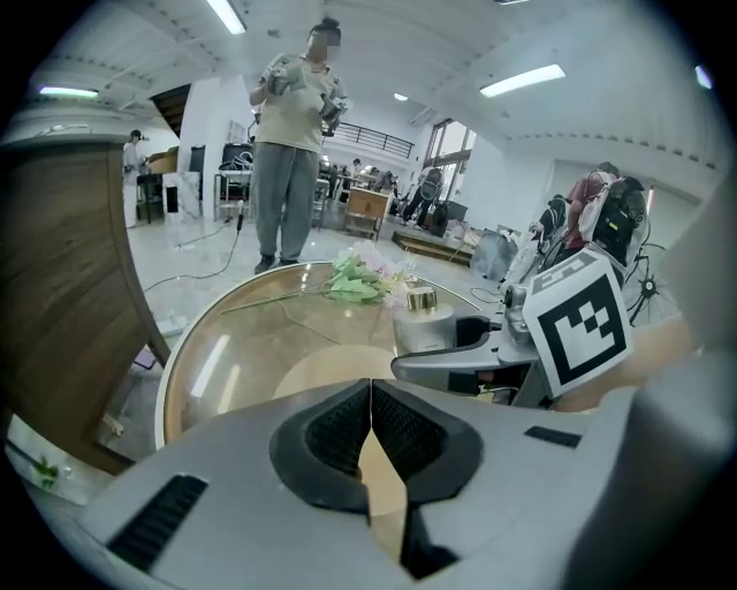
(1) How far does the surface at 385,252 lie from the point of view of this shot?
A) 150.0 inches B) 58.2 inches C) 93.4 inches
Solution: C
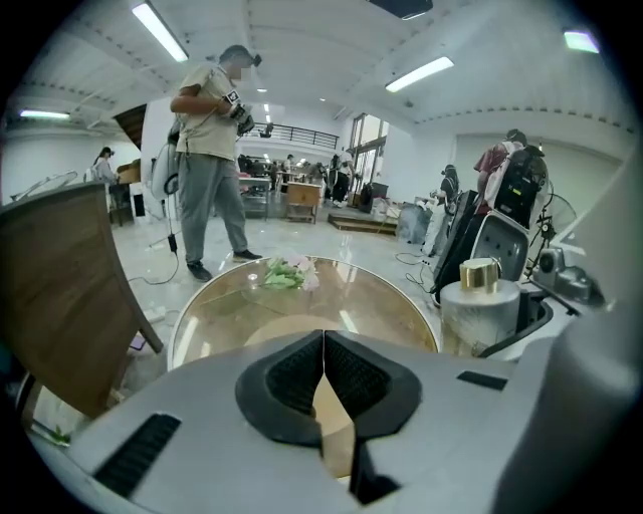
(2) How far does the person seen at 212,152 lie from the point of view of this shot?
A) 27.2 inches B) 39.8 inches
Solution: A
